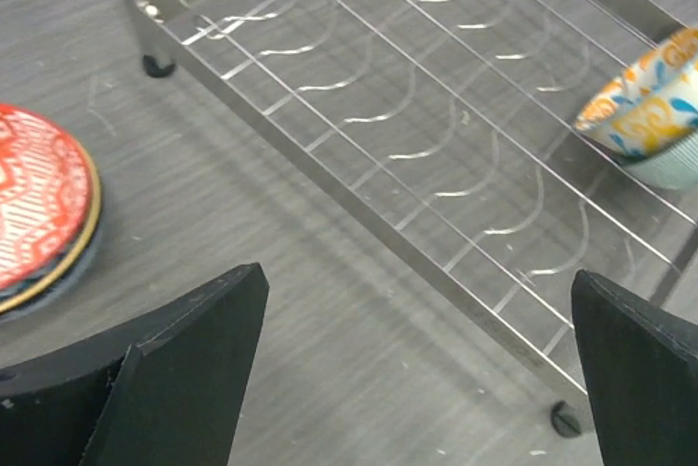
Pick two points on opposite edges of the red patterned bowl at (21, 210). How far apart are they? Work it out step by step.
Real size ~ 10.1 cm
Opposite edges: (39, 115), (39, 300)
Apparent size = 300 - 115 = 185 px
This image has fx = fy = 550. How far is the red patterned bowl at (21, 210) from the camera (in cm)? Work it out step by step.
Depth = focal length * real size / apparent size = 550 * 10.1 / 185 = 30.0 cm
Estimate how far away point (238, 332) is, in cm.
12.9
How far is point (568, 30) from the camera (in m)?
0.495
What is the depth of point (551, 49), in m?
0.482
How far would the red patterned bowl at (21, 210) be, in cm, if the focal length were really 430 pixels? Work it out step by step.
Depth = focal length * real size / apparent size = 430 * 10.1 / 185 = 23.5 cm
